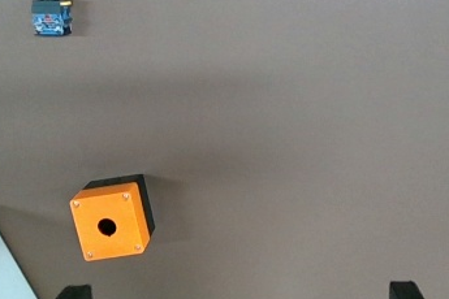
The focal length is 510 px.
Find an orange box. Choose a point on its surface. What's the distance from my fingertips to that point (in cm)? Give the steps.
Where the fingertips would meet: pixel (241, 291), depth: about 16.4 cm
Orange box: pixel (111, 209), depth: about 57.5 cm
Ahead = object depth - fingertip depth = 57.5 - 16.4 = 41.1 cm
Right of the fingertips: about -17.6 cm
Down from the fingertips: about 5.6 cm
Straight-line distance = sqrt(ahead^2 + right^2 + down^2) = sqrt(41.1^2 + (-17.6)^2 + 5.6^2) = 45.1 cm
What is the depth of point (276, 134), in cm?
62.2
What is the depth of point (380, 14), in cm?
59.2
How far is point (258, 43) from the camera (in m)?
0.60
